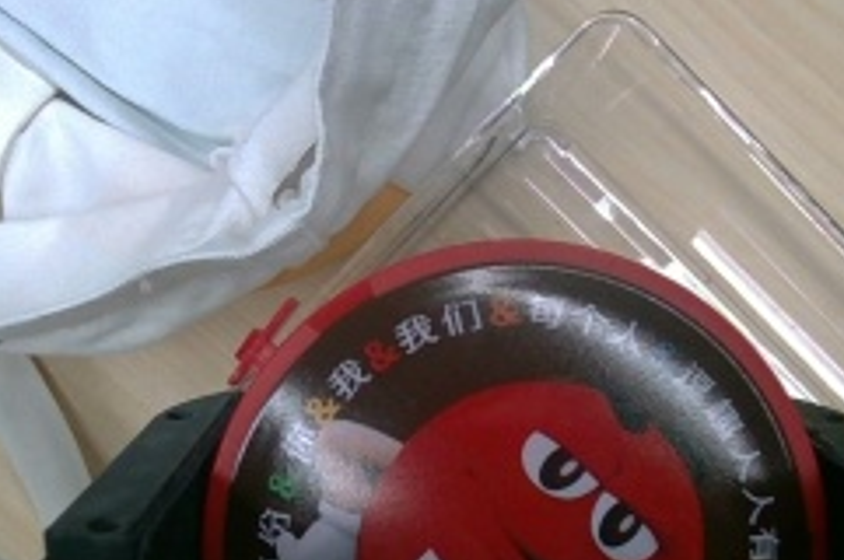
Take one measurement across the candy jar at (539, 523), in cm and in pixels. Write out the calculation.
True span ≈ 5.7 cm
Endpoints: (208, 523), (821, 523)
Span in the image = 821 - 208 = 613 px
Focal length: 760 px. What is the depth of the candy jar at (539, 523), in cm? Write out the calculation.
Depth = focal length × true span / span in the image = 760 × 5.7 / 613 = 7.1 cm
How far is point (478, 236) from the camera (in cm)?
24.8
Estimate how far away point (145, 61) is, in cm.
23.3
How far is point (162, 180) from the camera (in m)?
0.220
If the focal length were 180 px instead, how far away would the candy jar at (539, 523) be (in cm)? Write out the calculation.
Depth = focal length × true span / span in the image = 180 × 5.7 / 613 = 1.7 cm
